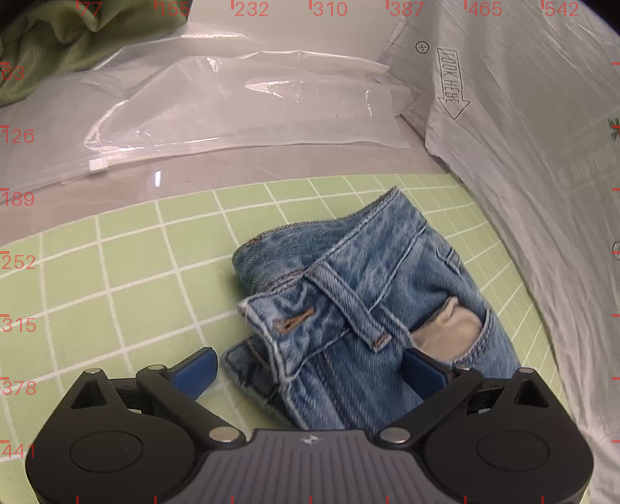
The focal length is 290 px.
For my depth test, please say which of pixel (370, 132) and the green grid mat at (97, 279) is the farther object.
pixel (370, 132)
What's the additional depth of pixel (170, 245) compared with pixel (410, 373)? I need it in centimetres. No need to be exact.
roughly 5cm
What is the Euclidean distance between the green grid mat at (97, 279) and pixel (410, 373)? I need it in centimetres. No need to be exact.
roughly 18cm
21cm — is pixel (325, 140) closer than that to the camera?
no
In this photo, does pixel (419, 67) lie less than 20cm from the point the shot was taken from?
no
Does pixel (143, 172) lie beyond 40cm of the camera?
no
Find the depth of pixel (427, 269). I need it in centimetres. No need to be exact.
roughly 16cm
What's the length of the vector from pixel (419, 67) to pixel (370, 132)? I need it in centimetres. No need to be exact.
roughly 21cm
